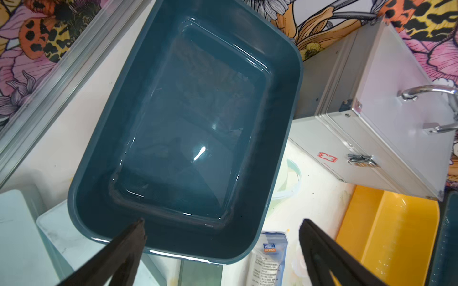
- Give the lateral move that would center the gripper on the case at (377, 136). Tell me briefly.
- I'd say 0.203 m to the right.
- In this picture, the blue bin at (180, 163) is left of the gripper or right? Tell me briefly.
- The blue bin at (180, 163)? left.
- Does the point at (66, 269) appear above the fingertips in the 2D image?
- No.
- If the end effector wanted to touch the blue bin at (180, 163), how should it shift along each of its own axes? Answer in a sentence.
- You'd move 0.074 m to the left, 0.071 m down and 0.164 m forward.
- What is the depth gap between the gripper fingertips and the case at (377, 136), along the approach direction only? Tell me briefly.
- 0.128 m more.
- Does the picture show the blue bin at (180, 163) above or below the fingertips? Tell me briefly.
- The blue bin at (180, 163) appears above the fingertips in the picture.
